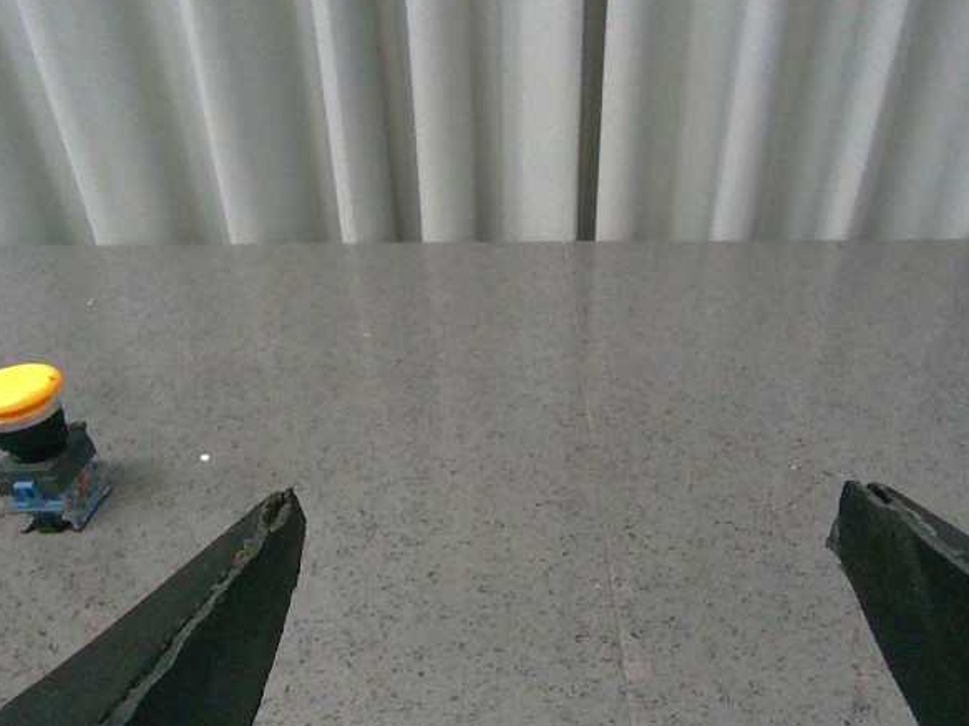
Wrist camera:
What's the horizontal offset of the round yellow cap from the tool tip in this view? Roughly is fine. left 224 millimetres
